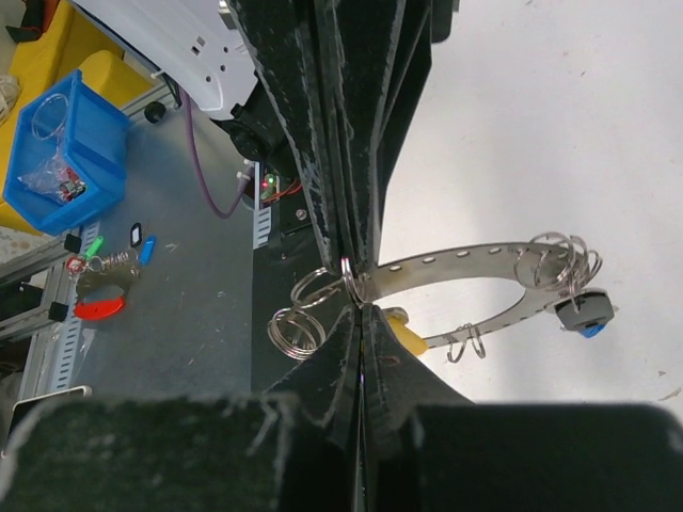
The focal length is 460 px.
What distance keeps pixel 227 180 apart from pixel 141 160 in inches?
9.47

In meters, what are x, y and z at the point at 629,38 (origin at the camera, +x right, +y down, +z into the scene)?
(0.293, -0.221, 0.451)

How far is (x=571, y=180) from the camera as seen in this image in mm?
425

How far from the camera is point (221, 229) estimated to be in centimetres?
65.2

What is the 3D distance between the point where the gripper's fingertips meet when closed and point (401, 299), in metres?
0.325

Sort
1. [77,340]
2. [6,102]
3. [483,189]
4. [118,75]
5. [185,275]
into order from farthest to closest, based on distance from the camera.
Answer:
[6,102] → [118,75] → [77,340] → [185,275] → [483,189]

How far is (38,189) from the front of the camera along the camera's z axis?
2.673 ft

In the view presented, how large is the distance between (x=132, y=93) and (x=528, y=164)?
229.5cm

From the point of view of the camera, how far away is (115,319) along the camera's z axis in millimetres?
695

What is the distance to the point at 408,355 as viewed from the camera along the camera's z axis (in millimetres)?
99

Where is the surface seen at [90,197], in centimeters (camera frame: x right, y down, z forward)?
(-40.8, -9.5, 77.0)

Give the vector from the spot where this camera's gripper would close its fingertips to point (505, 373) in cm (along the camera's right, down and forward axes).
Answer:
(13.5, 8.3, 24.1)

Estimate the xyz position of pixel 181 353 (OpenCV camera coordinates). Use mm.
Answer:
(-203, 125, 598)

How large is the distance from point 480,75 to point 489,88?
0.076 feet

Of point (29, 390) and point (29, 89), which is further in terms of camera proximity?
point (29, 89)

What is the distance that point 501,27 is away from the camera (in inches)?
21.19

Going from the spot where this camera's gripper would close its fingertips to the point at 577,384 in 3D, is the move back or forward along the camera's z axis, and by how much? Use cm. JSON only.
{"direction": "forward", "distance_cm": 21.0}

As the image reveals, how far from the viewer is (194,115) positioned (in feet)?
2.621

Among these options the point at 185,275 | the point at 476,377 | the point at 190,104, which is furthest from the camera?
the point at 190,104

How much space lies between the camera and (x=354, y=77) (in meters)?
0.110

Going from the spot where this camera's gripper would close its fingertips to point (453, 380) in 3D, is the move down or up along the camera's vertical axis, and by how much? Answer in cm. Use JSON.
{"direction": "down", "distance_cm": 9.4}

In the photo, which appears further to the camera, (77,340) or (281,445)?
(77,340)

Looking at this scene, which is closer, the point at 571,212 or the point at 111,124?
the point at 571,212

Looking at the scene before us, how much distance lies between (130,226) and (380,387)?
77.0cm

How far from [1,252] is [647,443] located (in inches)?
111.67

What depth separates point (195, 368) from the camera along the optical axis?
0.578m

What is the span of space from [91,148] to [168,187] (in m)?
0.150
